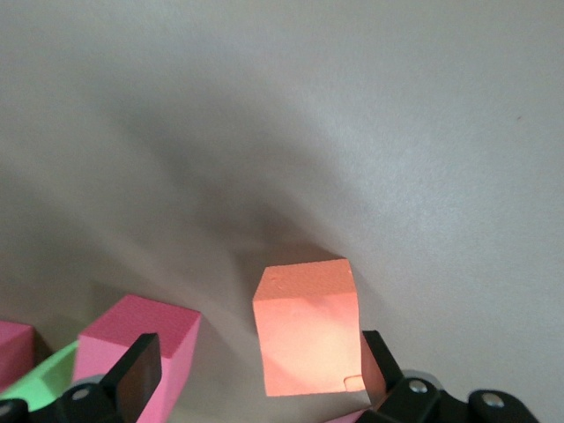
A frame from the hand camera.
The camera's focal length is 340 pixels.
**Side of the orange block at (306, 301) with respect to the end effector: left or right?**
right

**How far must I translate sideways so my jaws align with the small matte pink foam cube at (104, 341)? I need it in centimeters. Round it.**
10 to the left

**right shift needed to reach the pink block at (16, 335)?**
No

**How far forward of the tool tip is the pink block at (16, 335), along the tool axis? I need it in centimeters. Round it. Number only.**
10

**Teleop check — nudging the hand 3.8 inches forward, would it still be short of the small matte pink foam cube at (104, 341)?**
No

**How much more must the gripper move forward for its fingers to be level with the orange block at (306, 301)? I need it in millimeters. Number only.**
26

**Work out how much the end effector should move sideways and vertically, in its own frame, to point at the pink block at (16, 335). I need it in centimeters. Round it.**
20 to the left, 5 down

